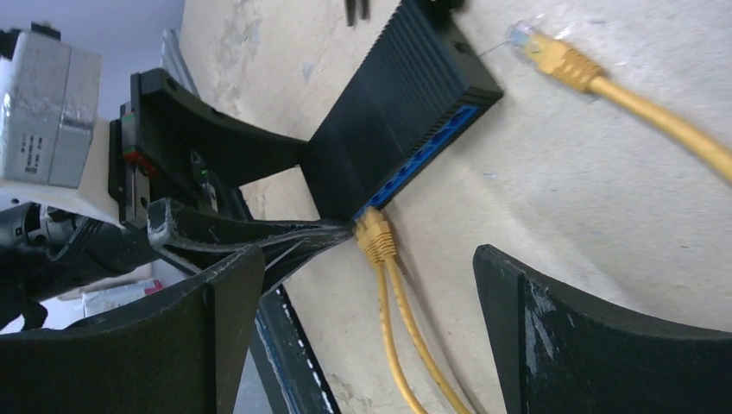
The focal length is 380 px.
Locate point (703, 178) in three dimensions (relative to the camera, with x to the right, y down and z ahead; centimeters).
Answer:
(11.5, -1.2, 12.9)

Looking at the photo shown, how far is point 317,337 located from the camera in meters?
0.33

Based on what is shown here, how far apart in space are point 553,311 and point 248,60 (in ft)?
1.29

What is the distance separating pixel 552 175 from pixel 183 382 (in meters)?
0.16

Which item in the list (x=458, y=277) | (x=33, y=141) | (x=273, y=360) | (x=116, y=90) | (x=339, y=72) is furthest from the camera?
(x=116, y=90)

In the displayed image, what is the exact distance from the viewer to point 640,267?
0.478 ft

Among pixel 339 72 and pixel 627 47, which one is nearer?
pixel 627 47

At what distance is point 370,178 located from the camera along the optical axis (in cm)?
22.0

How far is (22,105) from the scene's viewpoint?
123 millimetres

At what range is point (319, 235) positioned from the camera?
231mm

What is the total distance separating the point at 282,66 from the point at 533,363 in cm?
32.0

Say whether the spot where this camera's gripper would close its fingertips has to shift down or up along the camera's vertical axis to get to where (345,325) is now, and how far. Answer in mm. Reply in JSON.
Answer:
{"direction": "down", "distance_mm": 65}

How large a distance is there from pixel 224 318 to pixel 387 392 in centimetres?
19.9

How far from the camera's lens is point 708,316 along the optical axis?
13.1 centimetres

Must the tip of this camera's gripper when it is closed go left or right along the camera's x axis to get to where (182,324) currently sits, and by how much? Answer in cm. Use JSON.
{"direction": "left", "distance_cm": 4.0}

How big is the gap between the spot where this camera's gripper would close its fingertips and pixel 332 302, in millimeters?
172

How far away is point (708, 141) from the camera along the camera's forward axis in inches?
4.90

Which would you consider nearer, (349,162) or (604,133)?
(604,133)

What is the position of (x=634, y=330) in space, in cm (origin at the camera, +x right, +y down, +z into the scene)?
(4.6, 2.1, 6.4)

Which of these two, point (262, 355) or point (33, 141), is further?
point (262, 355)

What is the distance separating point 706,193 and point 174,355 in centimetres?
17.0

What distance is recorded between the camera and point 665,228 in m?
0.14

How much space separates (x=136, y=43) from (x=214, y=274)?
652 mm

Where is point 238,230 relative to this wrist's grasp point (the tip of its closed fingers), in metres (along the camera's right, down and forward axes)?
(-0.068, -0.016, 0.047)

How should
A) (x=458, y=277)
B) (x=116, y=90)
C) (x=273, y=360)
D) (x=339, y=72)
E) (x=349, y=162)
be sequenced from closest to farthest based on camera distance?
(x=458, y=277), (x=349, y=162), (x=339, y=72), (x=273, y=360), (x=116, y=90)

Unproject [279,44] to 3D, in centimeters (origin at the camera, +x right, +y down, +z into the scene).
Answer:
(-8.5, -15.3, 33.9)

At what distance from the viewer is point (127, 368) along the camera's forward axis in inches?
2.47
